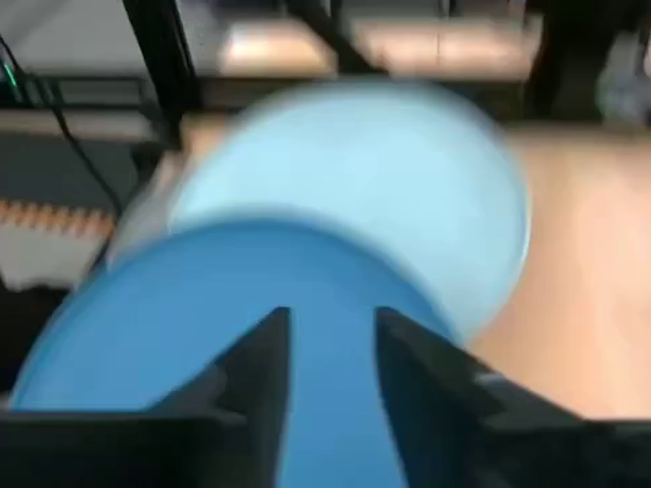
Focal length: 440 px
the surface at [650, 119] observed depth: 39.0cm.
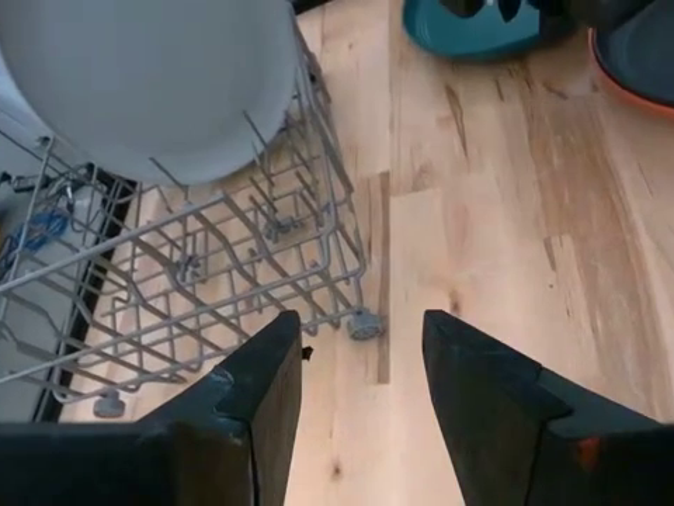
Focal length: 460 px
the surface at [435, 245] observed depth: 36.7cm.
